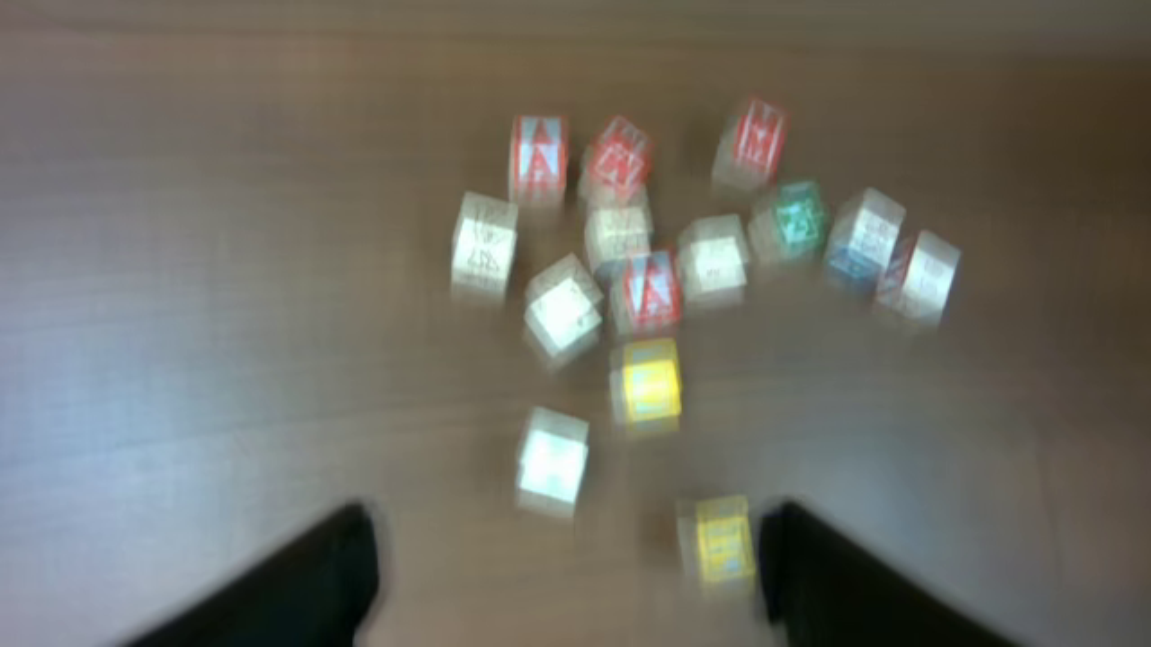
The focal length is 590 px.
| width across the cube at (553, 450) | 1.3 in |
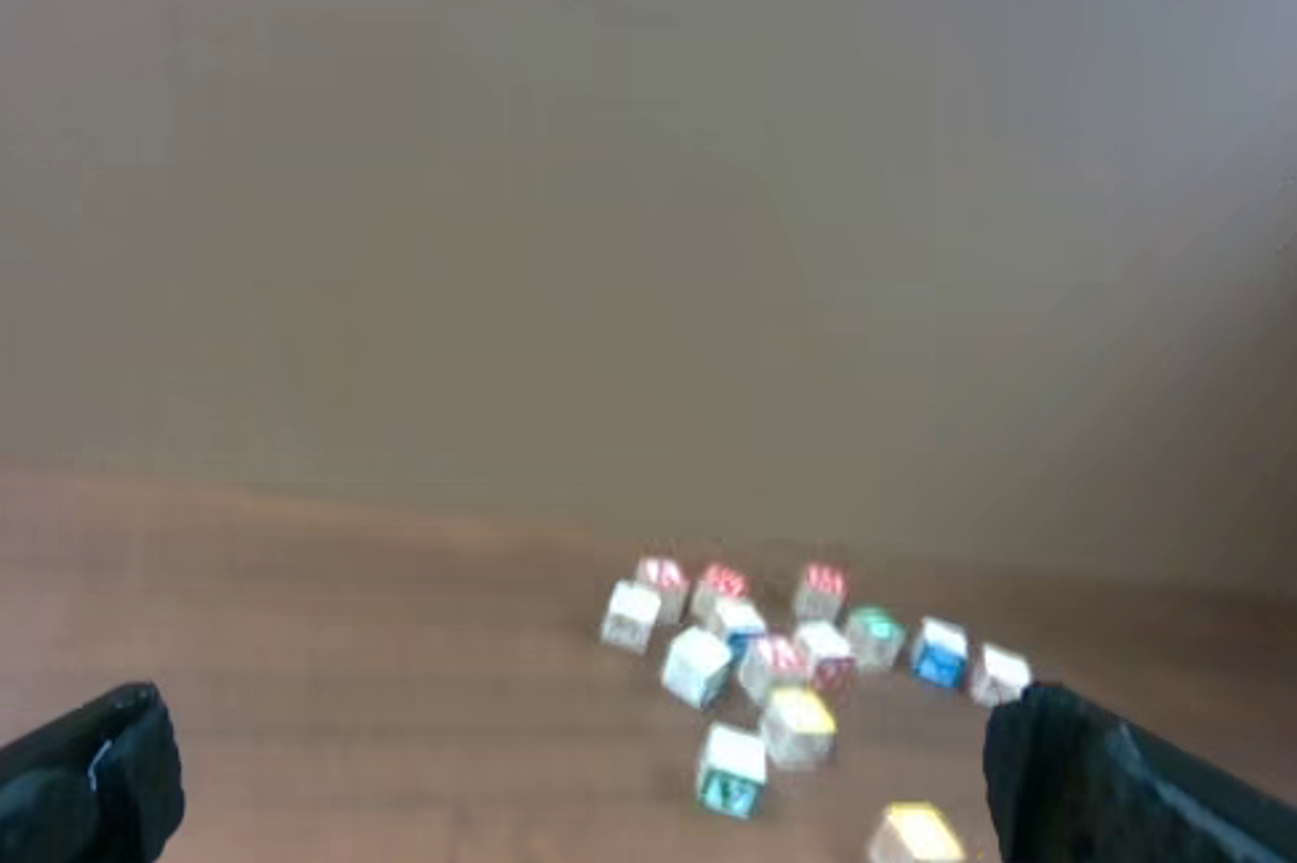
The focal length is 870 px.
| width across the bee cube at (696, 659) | 1.5 in |
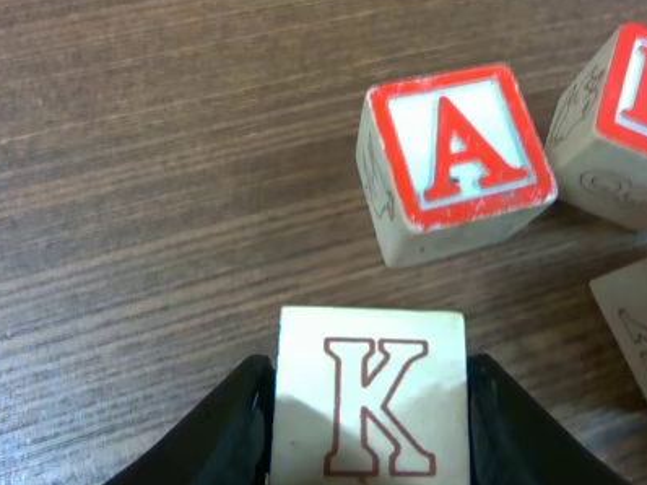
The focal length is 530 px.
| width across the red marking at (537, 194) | 1.1 in |
